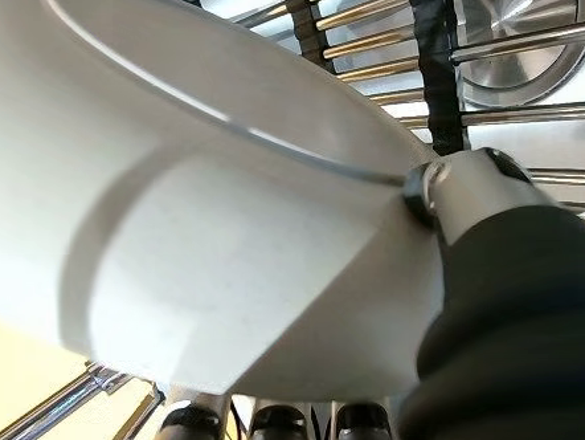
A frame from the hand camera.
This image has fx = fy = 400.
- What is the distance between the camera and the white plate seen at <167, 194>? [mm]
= 76
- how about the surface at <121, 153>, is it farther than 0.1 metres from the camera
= No
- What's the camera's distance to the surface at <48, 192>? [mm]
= 73
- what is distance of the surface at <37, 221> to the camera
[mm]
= 72
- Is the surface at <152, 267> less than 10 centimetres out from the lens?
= Yes
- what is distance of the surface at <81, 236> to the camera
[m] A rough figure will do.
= 0.07
